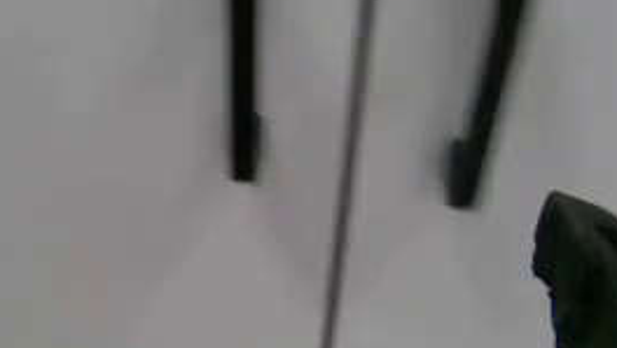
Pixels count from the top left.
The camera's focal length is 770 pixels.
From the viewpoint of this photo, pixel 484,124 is 26.4 centimetres away.
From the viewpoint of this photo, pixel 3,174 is 31.5 centimetres away.
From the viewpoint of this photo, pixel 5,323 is 36.4 centimetres away.
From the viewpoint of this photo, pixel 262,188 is 30.9 centimetres away.
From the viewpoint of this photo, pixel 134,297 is 34.8 centimetres away.
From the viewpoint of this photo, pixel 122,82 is 28.8 centimetres away.
